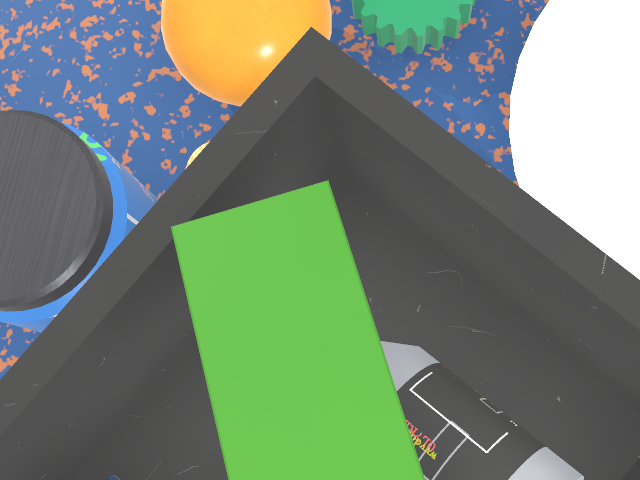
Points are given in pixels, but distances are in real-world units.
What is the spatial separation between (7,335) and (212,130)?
0.429 feet

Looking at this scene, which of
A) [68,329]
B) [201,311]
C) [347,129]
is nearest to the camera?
[201,311]

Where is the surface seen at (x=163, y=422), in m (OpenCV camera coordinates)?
(-0.068, 0.079, 0.413)

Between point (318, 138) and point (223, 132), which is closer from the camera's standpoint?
point (223, 132)

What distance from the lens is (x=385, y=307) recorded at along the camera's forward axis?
16.32 inches

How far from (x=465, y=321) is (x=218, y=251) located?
0.16 metres

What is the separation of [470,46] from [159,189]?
15.7 cm

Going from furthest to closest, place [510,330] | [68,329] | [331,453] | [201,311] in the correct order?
[510,330]
[68,329]
[201,311]
[331,453]

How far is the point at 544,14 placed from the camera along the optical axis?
0.42 m

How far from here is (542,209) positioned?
0.981 feet

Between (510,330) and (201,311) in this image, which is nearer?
(201,311)

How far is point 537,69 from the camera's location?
0.41m

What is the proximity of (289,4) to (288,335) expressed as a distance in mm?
165

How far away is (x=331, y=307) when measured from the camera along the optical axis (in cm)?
27.2

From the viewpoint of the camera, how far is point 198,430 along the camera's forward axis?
1.349 ft

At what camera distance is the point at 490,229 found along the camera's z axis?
318mm

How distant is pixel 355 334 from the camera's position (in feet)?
0.88

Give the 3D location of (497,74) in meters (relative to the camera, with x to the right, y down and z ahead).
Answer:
(0.081, -0.075, 0.434)

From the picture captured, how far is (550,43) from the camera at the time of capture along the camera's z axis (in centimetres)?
41.6

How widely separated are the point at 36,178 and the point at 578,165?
22.6 centimetres

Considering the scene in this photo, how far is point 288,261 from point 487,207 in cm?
6.7

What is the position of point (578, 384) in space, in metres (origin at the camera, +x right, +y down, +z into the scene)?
(0.109, 0.061, 0.401)

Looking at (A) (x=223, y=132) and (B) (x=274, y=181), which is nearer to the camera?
(A) (x=223, y=132)
